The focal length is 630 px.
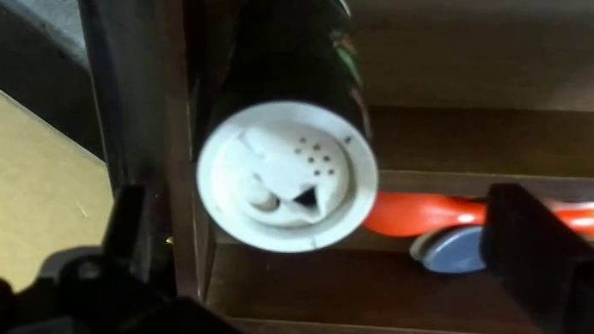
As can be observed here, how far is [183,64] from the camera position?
0.648 feet

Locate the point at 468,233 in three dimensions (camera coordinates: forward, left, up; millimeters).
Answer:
(261, -66, -25)

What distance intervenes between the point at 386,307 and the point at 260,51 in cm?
13.3

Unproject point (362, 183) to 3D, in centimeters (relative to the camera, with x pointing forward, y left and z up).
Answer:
(16.0, -1.6, -0.4)

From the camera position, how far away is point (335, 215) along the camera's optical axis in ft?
0.538

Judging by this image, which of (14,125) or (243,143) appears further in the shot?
(14,125)

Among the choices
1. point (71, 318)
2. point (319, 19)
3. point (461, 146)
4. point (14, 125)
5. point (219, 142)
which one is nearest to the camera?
point (71, 318)

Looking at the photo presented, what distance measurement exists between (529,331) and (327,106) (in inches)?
6.03

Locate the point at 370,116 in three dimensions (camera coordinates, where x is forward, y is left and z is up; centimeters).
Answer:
(24.9, -2.8, 2.0)

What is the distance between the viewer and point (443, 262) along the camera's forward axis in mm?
270

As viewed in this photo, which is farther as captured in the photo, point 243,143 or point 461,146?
point 461,146

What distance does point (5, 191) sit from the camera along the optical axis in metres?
0.468

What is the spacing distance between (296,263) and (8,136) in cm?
34.4

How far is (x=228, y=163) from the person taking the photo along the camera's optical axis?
159 mm

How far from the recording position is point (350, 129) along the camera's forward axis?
15.4 cm

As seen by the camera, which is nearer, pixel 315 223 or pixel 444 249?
pixel 315 223

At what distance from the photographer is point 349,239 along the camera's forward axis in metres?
0.286

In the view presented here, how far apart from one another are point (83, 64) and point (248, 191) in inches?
37.16

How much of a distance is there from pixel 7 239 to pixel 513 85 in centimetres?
35.6

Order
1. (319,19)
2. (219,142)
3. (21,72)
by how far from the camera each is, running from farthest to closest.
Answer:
(21,72) → (319,19) → (219,142)

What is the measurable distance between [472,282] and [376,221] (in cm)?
5.0

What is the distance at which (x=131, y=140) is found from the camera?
0.899 ft

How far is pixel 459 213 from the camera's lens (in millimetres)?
254
